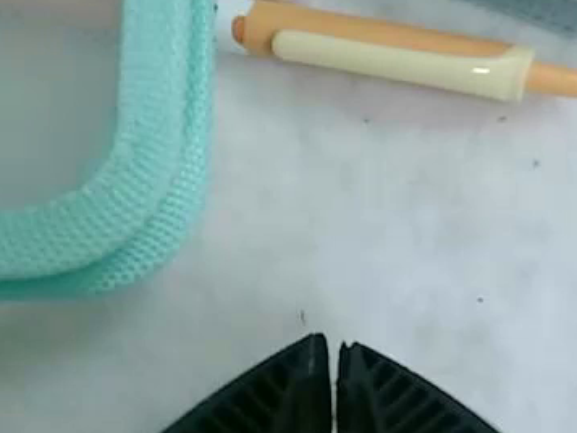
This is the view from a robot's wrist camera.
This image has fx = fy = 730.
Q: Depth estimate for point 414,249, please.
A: Point 414,249 sits about 17.7 centimeters away.
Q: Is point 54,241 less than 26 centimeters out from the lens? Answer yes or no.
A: yes
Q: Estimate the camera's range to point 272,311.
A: Its depth is about 17.7 centimeters.
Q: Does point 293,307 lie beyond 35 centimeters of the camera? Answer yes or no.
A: no
